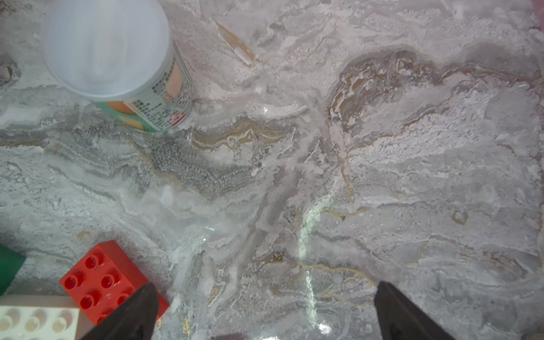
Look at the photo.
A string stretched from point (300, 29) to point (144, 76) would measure 15.4 cm.
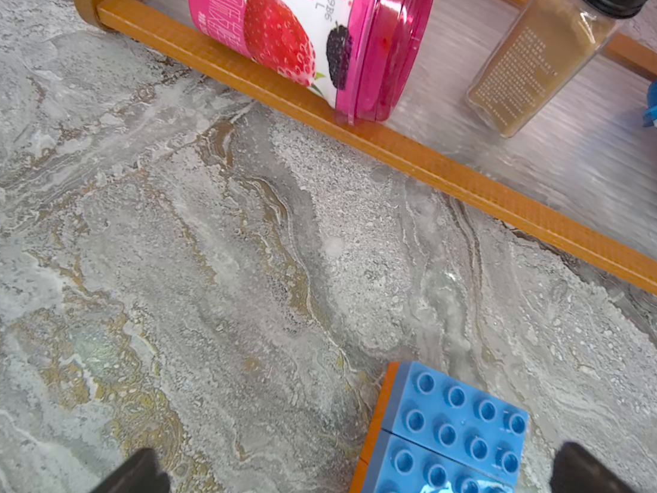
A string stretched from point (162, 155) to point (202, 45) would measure 6.2 cm.
